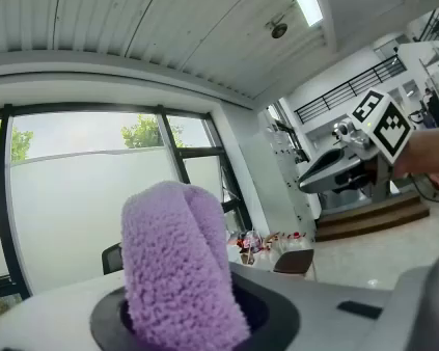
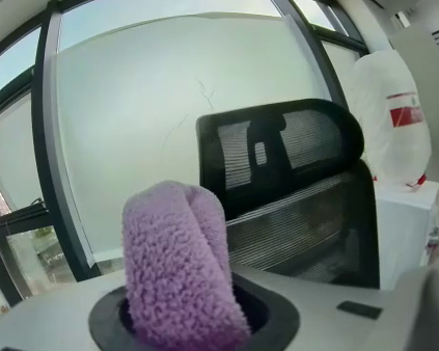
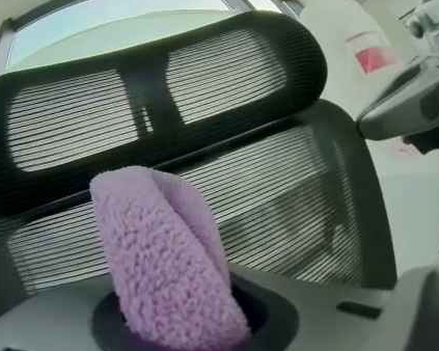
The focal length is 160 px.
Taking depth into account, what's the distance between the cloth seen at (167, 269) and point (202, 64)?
0.21 metres

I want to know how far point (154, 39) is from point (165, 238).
0.23 metres

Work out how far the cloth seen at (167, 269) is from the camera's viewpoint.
0.05 metres

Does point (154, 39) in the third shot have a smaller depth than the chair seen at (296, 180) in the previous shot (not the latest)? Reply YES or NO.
YES

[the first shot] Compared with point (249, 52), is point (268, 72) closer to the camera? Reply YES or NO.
NO

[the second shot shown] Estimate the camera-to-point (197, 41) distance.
0.72 metres

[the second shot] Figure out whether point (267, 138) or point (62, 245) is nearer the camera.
point (267, 138)

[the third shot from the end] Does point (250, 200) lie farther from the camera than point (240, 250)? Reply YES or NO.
YES

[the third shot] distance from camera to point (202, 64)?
0.17 metres

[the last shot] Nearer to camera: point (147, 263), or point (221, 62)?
point (147, 263)

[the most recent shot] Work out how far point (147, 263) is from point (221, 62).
0.21 metres

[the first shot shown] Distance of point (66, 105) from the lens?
1.04 metres

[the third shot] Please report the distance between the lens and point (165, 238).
0.06 metres

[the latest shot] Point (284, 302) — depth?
0.06 metres

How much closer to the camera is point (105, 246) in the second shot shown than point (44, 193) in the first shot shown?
0.14 metres

